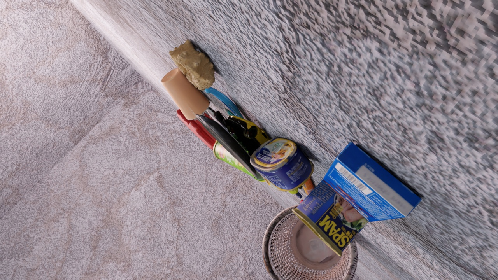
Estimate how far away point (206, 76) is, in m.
0.620
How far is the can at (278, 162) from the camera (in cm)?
59.7
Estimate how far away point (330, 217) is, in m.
0.512
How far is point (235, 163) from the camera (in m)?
0.942
